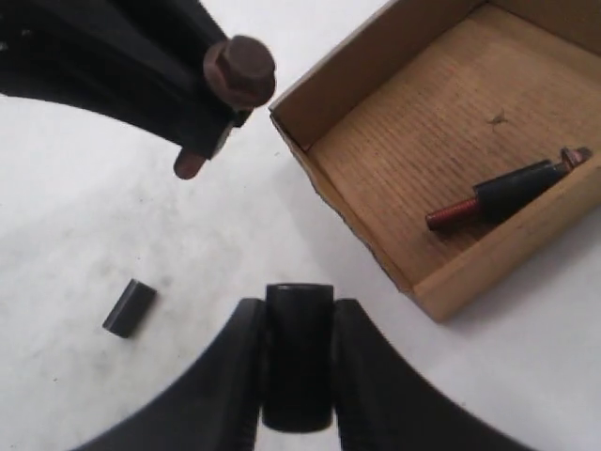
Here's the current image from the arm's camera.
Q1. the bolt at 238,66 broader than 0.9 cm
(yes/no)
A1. Yes.

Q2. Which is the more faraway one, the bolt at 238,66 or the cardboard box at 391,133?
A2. cardboard box

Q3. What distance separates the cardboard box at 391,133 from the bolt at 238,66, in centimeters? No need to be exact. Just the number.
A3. 17

